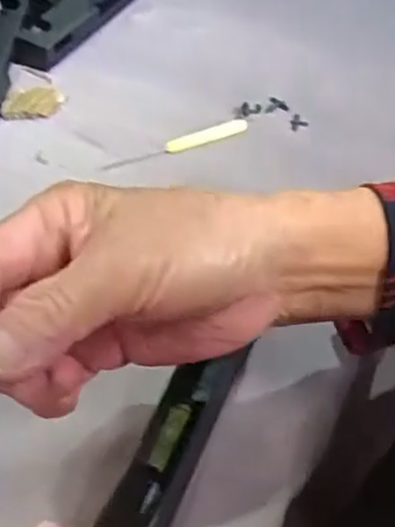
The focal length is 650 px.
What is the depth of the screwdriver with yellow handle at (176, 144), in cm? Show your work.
Edge pixels: (101, 170), (248, 123)
Actual size: about 11.2 cm
Size in the image = sqrt((248 - 101)^2 + (170 - 123)^2) = 154 px
Distance from the camera = focal length * actual size / size in the image = 650 * 11.2 / 154 = 47.3 cm
